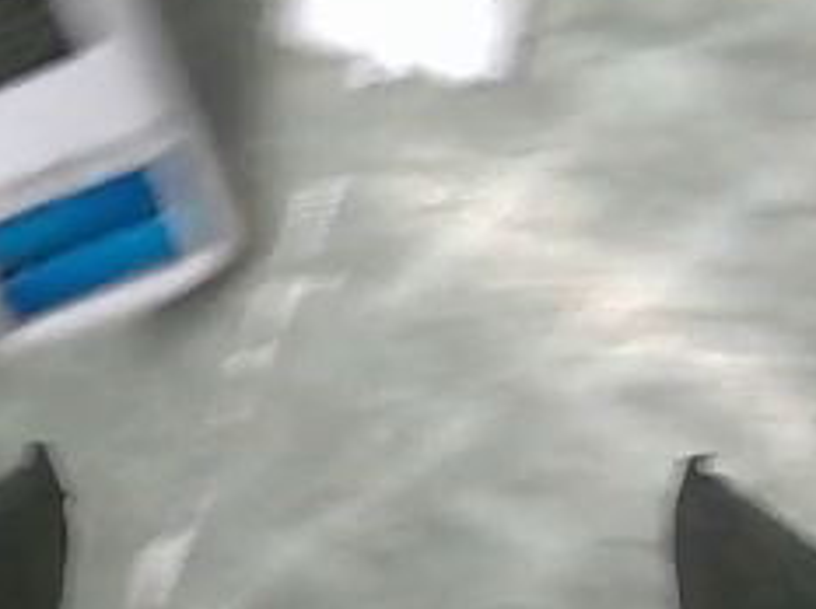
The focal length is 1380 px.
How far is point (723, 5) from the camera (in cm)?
22.0
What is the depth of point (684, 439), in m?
0.229
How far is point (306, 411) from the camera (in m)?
0.277
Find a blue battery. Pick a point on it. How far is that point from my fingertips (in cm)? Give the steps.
Where the fingertips would meet: at (361, 503), depth ≈ 14.9 cm
Blue battery: at (85, 271), depth ≈ 27.3 cm
Ahead = object depth − fingertip depth = 27.3 − 14.9 = 12.4 cm
Right of the fingertips ≈ -5.9 cm
Down from the fingertips ≈ -3.0 cm
Total distance = √(ahead² + right² + down²) = √(12.4² + (-5.9)² + (-3.0)²) = 14.1 cm
